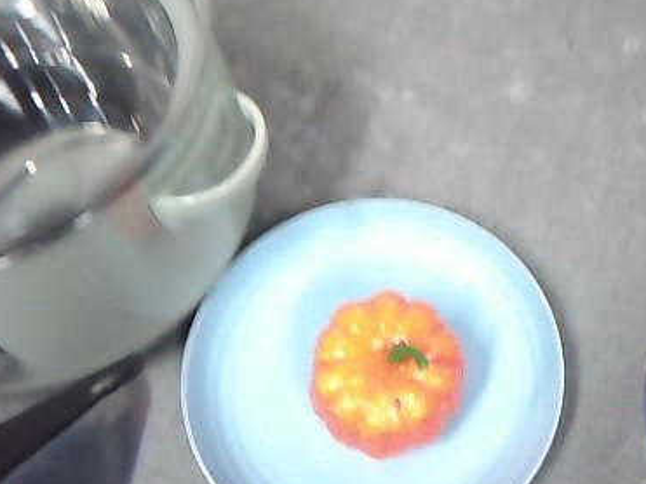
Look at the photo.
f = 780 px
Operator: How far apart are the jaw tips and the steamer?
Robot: 25.9 cm
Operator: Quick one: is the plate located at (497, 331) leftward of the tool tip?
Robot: No
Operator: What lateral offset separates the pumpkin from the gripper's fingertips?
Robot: Left: 0.5 cm
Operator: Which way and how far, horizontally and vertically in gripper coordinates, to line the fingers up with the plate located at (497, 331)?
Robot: Right: 5.5 cm and down: 14.1 cm
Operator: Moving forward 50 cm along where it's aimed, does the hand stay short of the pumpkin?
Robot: No
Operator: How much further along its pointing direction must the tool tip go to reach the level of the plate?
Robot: 27.0 cm
